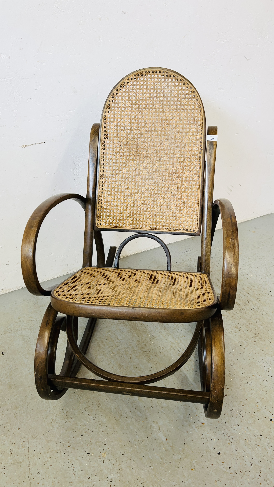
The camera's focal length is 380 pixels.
So how far away from us is the bentwood rocking chair in this picture? No need to be exact. Don't use digits.
one hundred thirty-five centimetres
Let me check the distance from the cane back panel at <151, 156> to the woven cane seat at <137, 289>. No need to be exact. Don't use digits.
fifty-two centimetres
How far does the point at <38, 36> lie from the point of view of this shot? No need to be exact. Don't use digits.
one hundred forty-seven centimetres
What distance separates the bentwood rocking chair at <143, 204> from the lower cross rail at <130, 388>? No need to be exact. Don't use digits.
sixty-two centimetres
What distance is the woven cane seat from the camera at? No need to be exact. Don't use digits.
one hundred seven centimetres
